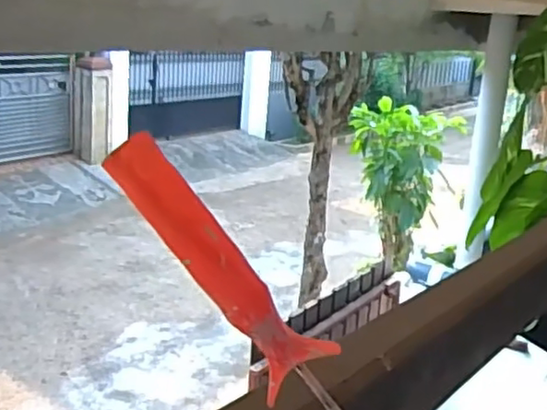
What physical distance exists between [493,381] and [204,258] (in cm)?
245.6

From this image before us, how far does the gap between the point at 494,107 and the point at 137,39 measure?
1.564 m

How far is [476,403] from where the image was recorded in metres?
2.657

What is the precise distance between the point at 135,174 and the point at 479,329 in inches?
20.30

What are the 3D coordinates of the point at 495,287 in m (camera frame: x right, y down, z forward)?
(0.254, 0.093, 0.735)

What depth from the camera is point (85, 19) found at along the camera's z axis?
1470mm

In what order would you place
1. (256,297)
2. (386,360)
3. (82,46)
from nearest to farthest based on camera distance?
(256,297), (386,360), (82,46)

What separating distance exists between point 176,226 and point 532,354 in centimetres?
232.1

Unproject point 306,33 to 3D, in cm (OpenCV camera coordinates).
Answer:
(10.1, -51.6, 190.5)

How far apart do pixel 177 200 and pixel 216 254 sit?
0.115ft

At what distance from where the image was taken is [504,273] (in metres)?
0.775

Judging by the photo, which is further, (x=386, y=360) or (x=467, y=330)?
(x=467, y=330)

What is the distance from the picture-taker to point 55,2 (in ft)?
4.560

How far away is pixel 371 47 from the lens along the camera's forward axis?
2155 millimetres

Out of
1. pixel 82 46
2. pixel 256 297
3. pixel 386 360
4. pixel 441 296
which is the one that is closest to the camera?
pixel 256 297

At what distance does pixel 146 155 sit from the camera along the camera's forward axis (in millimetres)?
337

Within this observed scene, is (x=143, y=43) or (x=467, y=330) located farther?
(x=143, y=43)

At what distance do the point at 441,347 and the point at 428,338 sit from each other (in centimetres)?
3.2

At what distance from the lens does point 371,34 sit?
2133 millimetres

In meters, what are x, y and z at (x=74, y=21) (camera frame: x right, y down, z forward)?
(-0.452, -0.419, 1.455)

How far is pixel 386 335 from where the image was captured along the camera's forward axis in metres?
0.594

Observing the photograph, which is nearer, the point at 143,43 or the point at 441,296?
the point at 441,296

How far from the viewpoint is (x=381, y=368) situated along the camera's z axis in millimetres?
559
